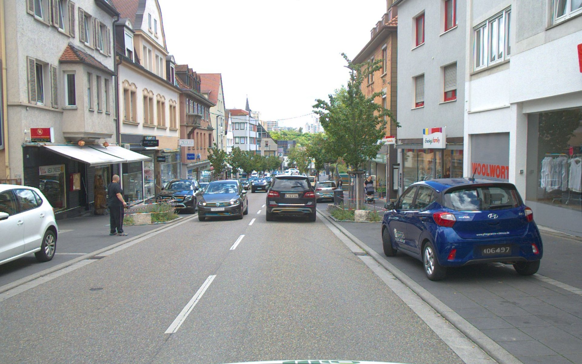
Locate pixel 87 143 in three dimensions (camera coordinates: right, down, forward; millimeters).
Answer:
(-9180, -1499, 21614)

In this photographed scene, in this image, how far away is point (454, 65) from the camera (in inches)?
811

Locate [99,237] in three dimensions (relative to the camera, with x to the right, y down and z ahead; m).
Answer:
(-5.52, 1.55, 13.78)

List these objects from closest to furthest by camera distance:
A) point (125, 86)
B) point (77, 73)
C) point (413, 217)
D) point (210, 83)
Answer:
point (413, 217)
point (77, 73)
point (125, 86)
point (210, 83)

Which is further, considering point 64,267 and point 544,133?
point 544,133

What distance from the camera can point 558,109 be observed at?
12110 mm

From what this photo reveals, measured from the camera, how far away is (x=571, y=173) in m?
12.5

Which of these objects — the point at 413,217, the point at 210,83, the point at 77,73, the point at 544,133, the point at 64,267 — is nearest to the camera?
the point at 413,217

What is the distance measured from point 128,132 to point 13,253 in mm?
21008

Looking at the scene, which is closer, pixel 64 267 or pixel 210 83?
pixel 64 267

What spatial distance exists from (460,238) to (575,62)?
6276 mm

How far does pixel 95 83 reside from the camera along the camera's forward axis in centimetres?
2091

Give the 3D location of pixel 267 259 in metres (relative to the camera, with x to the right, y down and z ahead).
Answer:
(-0.54, 1.46, 9.38)

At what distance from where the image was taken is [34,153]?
1735 cm

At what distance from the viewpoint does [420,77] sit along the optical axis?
24.2 m

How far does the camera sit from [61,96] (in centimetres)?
1967

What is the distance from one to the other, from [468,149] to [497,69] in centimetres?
325

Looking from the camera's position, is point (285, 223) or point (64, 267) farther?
point (285, 223)

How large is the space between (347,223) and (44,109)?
11825mm

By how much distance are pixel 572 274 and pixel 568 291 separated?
1213 mm

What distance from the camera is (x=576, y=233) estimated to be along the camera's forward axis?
11.4 meters

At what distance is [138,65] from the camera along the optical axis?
29.6 meters

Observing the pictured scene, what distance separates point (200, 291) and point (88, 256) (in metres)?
4.65
